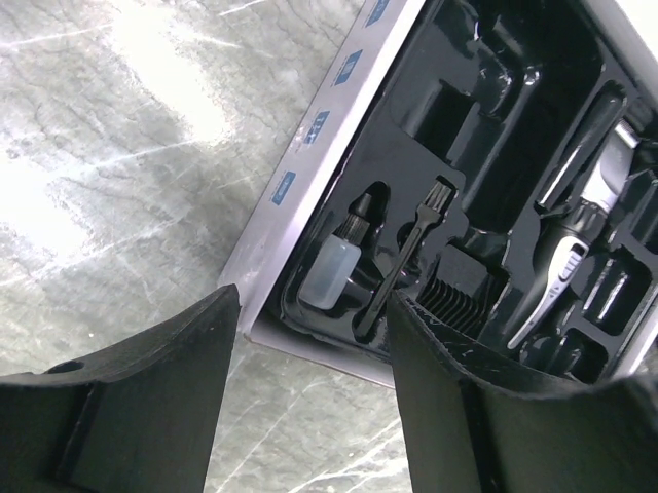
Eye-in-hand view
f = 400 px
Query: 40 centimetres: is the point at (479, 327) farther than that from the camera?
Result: no
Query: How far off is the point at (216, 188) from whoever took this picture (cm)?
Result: 19.7 centimetres or so.
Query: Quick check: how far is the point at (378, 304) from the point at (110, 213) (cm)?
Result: Straight line: 13.0 centimetres.
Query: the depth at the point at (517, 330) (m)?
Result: Estimated at 0.237 metres.
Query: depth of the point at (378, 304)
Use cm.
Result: 18.7 centimetres from the camera.
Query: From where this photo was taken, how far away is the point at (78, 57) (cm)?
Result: Approximately 16.2 centimetres.
